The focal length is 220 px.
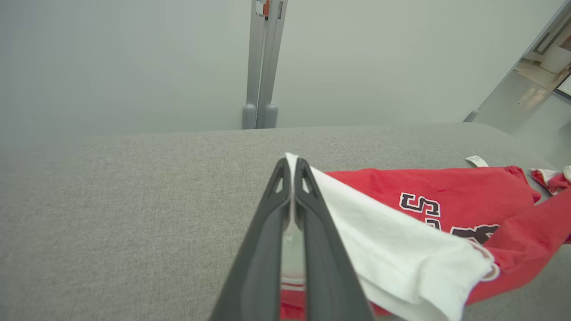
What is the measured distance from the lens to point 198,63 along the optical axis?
0.522 m

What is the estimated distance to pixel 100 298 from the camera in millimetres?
160

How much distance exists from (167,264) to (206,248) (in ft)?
0.111

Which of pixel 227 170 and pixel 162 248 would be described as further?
pixel 227 170

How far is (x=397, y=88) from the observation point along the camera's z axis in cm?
74.9

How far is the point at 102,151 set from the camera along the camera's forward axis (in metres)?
0.273

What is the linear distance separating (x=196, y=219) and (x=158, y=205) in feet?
0.147

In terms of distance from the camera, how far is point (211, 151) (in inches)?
11.82

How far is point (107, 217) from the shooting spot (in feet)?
0.678

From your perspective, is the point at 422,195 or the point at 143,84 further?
the point at 143,84

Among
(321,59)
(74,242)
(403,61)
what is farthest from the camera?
(403,61)

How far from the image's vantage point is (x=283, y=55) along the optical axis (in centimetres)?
56.7

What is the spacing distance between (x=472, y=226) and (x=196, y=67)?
0.600m

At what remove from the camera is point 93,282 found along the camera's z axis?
166 mm

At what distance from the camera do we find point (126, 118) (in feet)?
1.844

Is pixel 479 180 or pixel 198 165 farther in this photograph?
pixel 479 180

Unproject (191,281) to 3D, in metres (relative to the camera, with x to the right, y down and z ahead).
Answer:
(-0.078, 0.107, 0.179)

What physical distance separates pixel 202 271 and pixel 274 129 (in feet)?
0.783

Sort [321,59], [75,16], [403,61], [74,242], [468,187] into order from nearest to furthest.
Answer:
[74,242], [468,187], [75,16], [321,59], [403,61]

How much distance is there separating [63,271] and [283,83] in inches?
22.49

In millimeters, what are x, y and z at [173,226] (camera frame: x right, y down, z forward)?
(-108, 72, 211)

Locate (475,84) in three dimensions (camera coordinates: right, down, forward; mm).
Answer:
(758, -276, 839)

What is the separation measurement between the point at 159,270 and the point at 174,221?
46 millimetres
